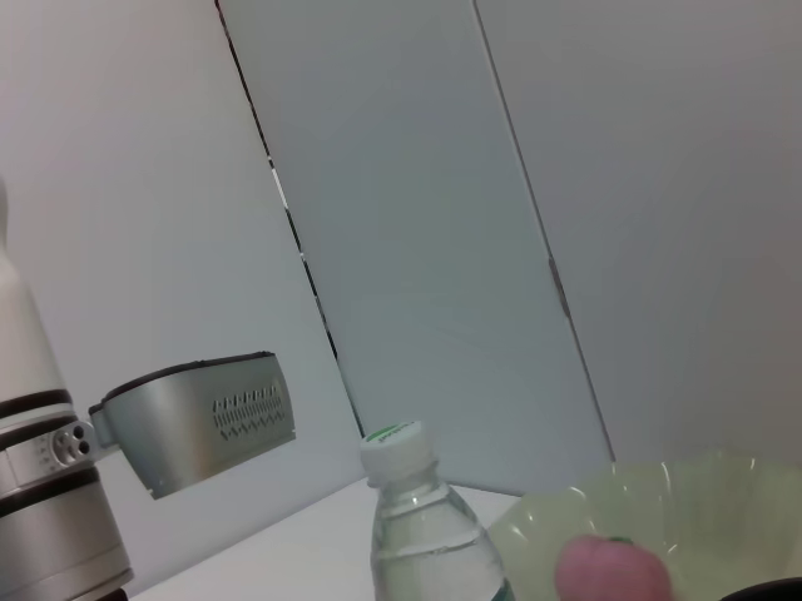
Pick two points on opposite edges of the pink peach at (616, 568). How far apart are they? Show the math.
Physical span ~ 6.4 cm
Edges: (555, 568), (666, 568)
Apparent span = 666 - 555 = 111 px
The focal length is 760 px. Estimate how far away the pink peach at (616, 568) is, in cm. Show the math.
Distance from the camera = focal length * physical span / apparent span = 760 * 6.4 / 111 = 43.8 cm
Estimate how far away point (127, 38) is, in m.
0.835
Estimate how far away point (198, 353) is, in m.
0.843
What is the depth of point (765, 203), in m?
0.436
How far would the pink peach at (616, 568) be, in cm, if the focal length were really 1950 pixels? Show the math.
Distance from the camera = focal length * physical span / apparent span = 1950 * 6.4 / 111 = 112.4 cm
